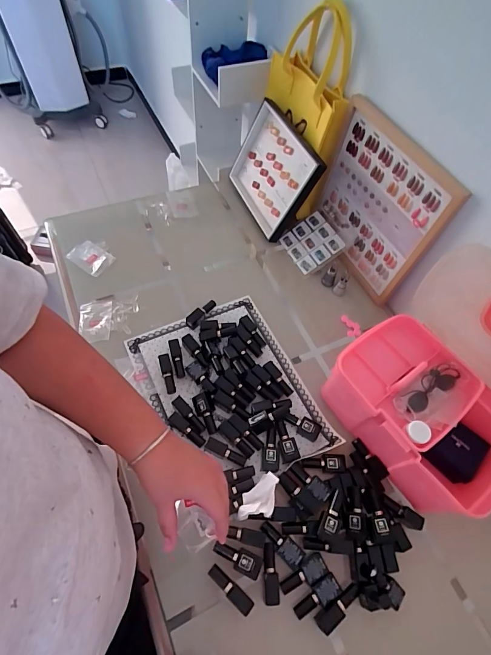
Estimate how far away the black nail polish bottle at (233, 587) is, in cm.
52.9
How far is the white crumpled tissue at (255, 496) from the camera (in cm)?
58.1
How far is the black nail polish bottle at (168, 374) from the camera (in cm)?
69.0
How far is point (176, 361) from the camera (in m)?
0.70
